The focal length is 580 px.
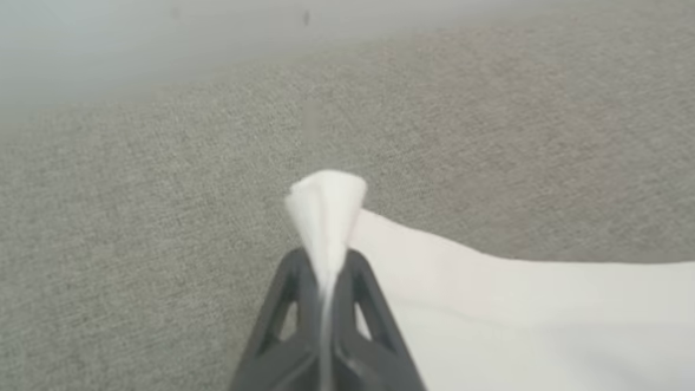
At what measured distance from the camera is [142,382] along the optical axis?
0.124m

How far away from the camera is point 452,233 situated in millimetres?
175

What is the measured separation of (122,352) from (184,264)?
0.030 metres

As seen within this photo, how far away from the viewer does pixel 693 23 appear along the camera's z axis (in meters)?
0.315

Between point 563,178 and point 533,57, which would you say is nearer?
point 563,178

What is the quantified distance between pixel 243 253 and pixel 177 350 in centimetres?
3.4

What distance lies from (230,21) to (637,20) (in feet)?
0.788

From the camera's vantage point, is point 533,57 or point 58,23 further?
point 58,23

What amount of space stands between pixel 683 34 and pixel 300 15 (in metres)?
0.233

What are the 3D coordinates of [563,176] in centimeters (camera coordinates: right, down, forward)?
(7.4, -0.6, 20.3)

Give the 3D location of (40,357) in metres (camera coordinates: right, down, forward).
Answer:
(-0.071, 0.037, 0.124)

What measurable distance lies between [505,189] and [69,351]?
0.140m

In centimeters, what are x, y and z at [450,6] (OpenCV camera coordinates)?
(8.0, -14.7, 46.9)

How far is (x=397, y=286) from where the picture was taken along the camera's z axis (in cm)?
16.0

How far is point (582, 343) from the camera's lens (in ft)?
0.517

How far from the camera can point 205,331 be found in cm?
13.6

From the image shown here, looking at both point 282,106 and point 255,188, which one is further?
point 282,106

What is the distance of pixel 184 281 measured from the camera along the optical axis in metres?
0.145

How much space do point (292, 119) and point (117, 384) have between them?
11.2 centimetres

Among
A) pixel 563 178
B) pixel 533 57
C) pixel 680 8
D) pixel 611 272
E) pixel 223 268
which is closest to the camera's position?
pixel 223 268

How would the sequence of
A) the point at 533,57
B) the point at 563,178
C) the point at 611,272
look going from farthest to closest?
the point at 533,57 → the point at 563,178 → the point at 611,272

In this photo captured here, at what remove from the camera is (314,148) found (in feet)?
0.636

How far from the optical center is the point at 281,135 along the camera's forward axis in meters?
0.197
